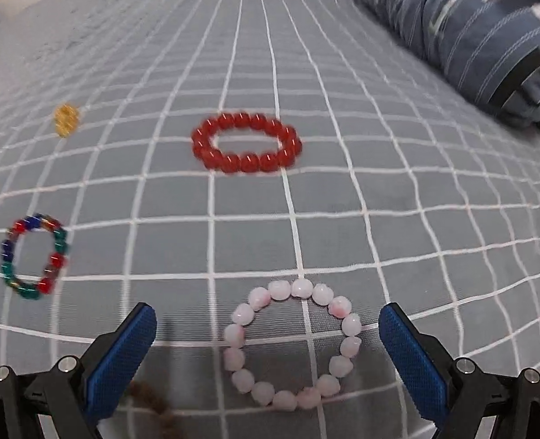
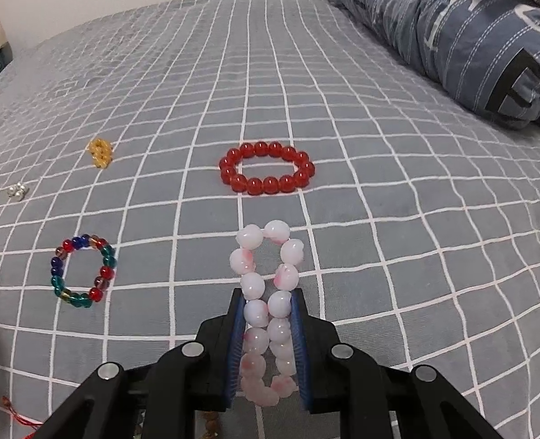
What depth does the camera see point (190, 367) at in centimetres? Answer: About 6.5 cm.
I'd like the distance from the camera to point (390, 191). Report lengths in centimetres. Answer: About 21.9 cm.
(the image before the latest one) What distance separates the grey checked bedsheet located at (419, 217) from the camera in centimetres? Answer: About 17.5 cm.
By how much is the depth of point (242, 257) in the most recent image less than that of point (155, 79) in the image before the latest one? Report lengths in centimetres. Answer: 13.7 cm.
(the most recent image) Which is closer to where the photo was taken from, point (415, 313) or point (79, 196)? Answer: Point (415, 313).
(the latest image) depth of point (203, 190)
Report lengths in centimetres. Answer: About 22.5 cm.
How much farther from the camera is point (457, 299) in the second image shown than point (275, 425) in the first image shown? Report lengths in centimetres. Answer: 5.2 cm.
